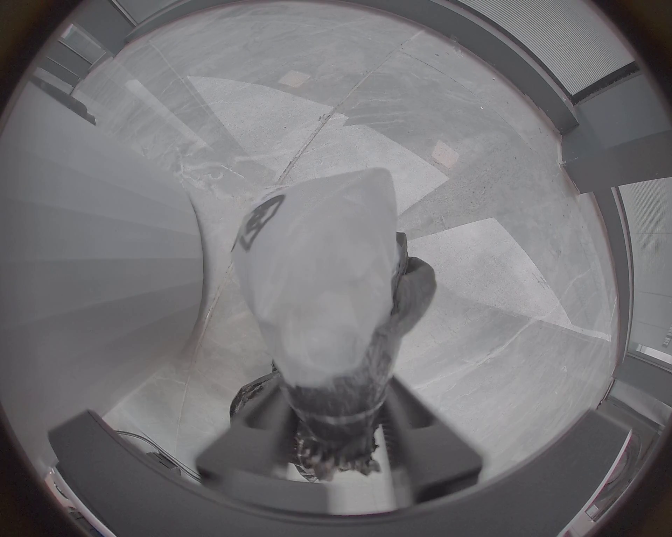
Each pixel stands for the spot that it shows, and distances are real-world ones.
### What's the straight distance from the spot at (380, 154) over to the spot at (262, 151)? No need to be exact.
About 12 cm.

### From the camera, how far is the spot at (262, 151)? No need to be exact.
About 16 cm.

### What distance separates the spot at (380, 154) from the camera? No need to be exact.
About 16 cm.

